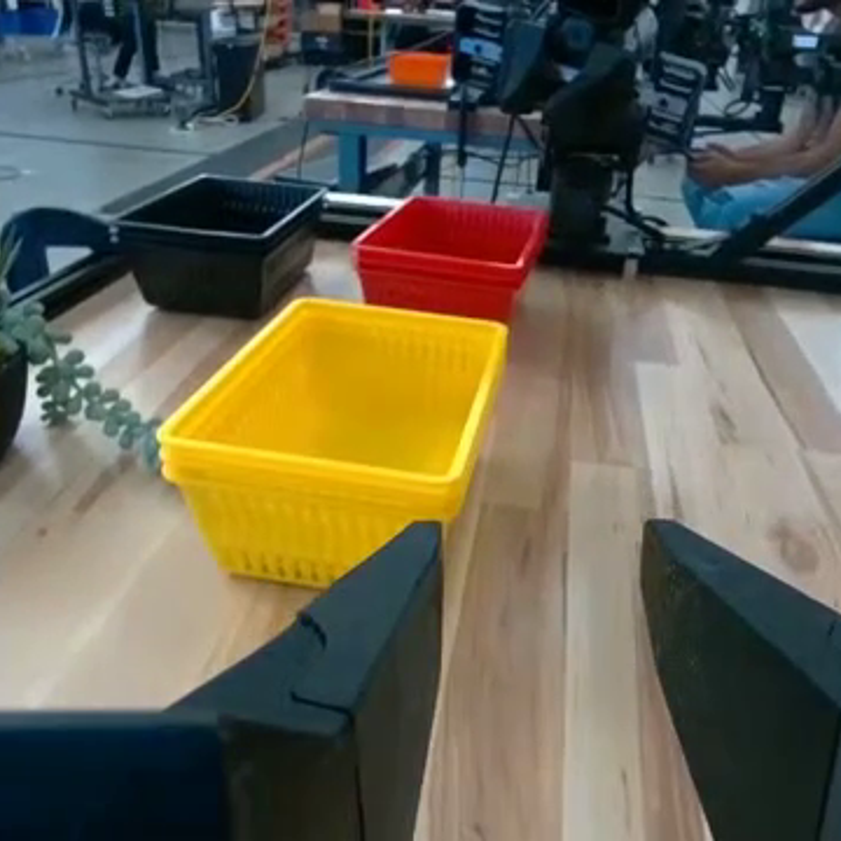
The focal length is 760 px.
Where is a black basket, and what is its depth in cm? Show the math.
Position in the image: (216, 237)
Endpoints: (112, 235), (312, 256)
Size in the image = sqrt((312 - 112)**2 + (256 - 235)**2) = 201 px
True size ~ 14.7 cm
Depth = focal length * true size / size in the image = 760 * 14.7 / 201 = 55.6 cm
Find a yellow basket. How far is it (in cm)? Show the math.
Position in the image: (316, 468)
Endpoints: (168, 423), (473, 463)
Size in the image = sqrt((473 - 168)**2 + (463 - 423)**2) = 308 px
True size ~ 11.6 cm
Depth = focal length * true size / size in the image = 760 * 11.6 / 308 = 28.6 cm
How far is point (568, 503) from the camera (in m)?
0.380
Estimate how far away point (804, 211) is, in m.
0.664
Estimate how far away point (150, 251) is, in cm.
52.2
